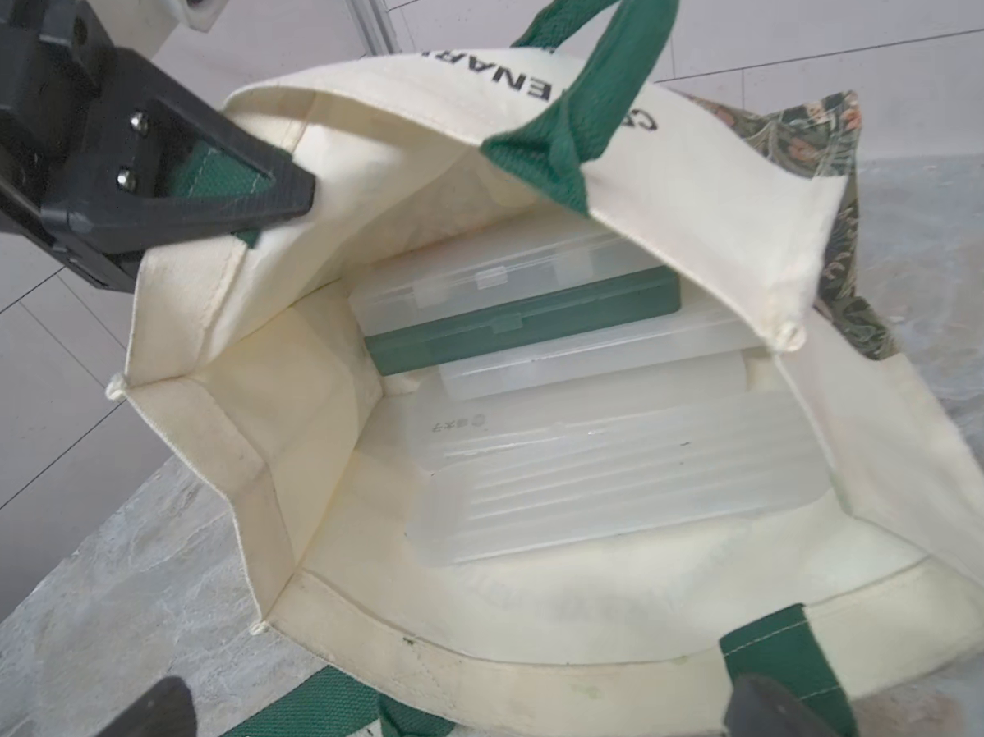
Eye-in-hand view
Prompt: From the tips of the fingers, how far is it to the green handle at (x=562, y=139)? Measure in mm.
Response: 123

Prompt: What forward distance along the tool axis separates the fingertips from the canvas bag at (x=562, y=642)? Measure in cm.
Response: 13.0

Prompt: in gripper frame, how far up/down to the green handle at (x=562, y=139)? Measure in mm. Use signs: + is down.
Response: -75

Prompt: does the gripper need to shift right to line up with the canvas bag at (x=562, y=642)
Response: yes

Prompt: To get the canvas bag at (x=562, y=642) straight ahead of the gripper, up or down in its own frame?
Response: down

